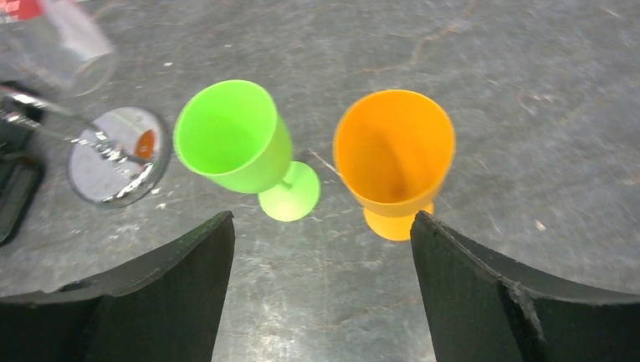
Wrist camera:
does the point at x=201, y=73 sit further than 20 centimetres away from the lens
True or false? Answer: true
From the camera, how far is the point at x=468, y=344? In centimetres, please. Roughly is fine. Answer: ~9 centimetres
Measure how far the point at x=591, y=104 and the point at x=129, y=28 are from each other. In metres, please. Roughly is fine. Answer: ~0.67 metres
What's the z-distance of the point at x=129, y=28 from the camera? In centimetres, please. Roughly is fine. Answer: ~59 centimetres
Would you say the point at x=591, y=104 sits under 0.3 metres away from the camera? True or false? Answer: false
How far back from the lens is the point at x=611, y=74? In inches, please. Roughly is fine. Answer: ~15 inches
